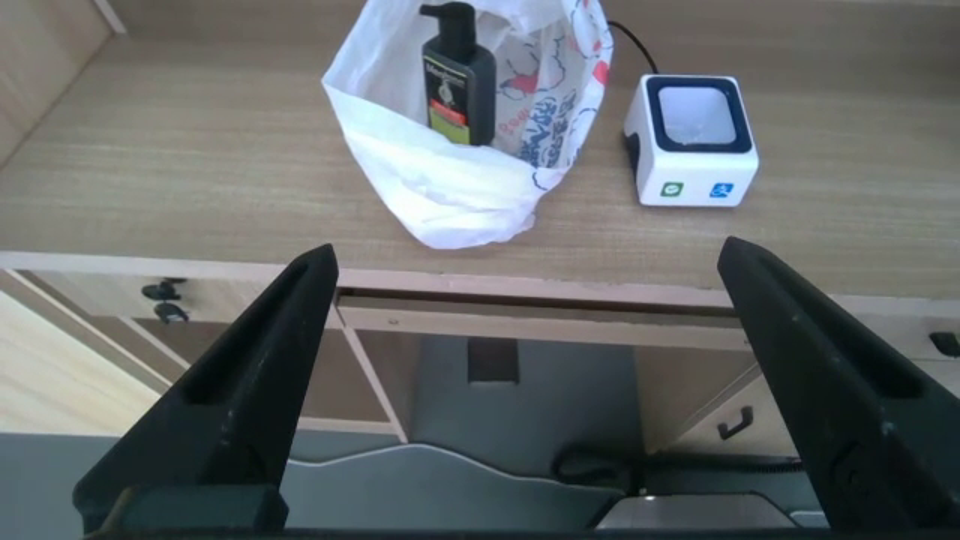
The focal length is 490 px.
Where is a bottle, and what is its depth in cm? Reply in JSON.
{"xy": [458, 60], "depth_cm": 40.7}
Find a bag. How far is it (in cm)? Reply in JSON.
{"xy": [461, 192], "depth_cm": 38.6}
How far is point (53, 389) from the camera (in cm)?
77.2
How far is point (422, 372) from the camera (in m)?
1.107
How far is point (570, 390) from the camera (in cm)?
108.9
